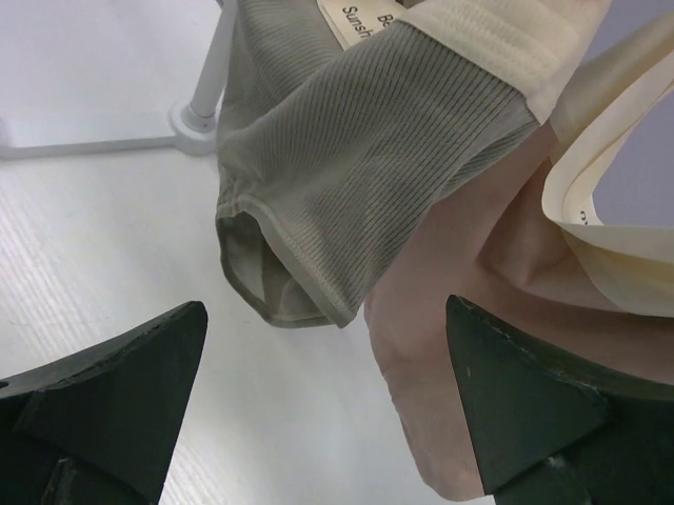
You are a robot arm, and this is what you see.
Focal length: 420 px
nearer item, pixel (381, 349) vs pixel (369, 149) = Pixel (369, 149).
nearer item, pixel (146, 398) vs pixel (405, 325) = Pixel (146, 398).
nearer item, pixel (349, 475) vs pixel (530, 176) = Pixel (530, 176).
